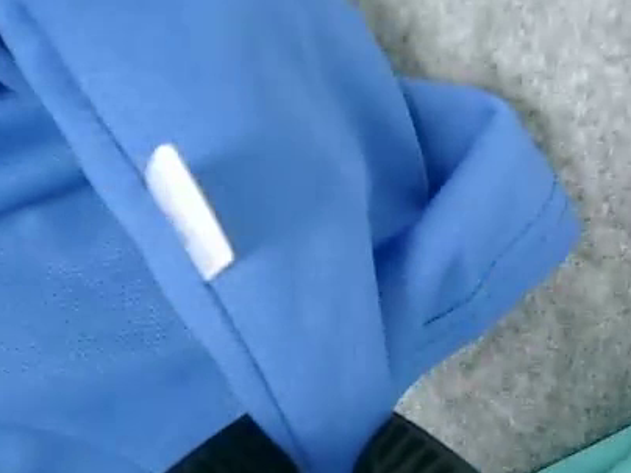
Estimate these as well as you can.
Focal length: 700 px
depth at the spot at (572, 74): 17 centimeters
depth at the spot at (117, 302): 16 centimeters
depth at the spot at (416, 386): 18 centimeters
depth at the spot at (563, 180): 17 centimeters
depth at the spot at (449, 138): 15 centimeters
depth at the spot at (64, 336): 16 centimeters
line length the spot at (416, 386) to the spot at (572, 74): 9 centimeters
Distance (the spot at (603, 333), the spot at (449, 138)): 8 centimeters
